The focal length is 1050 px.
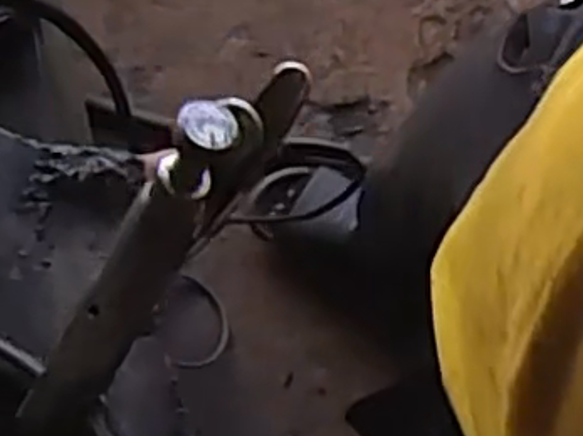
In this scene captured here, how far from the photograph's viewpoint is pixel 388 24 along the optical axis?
1.316m

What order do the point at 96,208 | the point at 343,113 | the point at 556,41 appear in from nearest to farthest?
the point at 96,208, the point at 556,41, the point at 343,113

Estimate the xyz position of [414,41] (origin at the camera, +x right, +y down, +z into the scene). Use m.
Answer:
(0.155, -0.225, 1.317)

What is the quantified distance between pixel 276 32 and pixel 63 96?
0.277 m

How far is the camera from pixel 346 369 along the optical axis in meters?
1.224

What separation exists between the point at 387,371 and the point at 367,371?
0.080 ft

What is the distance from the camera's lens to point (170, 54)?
129.8 centimetres

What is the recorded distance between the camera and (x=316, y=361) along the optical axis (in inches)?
47.53

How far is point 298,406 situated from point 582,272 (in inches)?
38.35

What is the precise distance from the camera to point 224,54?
1.296m

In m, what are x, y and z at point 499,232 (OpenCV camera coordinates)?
(0.063, 0.004, 0.321)

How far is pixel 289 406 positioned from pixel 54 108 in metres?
0.446

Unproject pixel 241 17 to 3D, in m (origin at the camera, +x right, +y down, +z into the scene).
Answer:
(-0.064, -0.254, 1.307)

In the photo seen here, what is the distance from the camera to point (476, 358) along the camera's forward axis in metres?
0.342

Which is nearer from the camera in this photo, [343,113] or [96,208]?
[96,208]

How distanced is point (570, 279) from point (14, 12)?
0.552m

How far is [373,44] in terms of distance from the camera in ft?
4.287

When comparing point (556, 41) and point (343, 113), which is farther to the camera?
point (343, 113)

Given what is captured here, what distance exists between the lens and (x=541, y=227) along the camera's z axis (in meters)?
0.291

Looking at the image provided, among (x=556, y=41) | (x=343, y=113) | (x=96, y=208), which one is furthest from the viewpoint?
(x=343, y=113)

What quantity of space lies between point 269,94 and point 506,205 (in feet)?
0.334

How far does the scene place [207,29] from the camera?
51.27 inches

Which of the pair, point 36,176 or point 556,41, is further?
point 556,41
